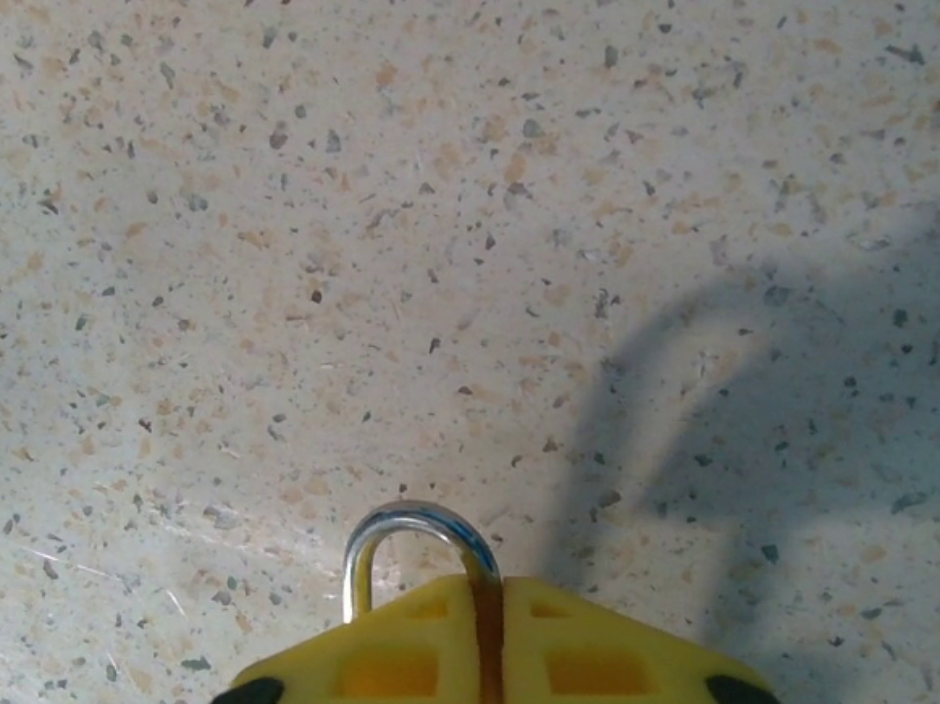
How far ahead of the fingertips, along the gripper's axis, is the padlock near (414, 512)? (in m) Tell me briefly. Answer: It's 0.010 m.
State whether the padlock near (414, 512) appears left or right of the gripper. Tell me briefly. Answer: Left for the padlock near (414, 512).
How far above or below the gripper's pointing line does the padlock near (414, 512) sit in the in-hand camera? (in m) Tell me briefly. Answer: You need 0.010 m up.
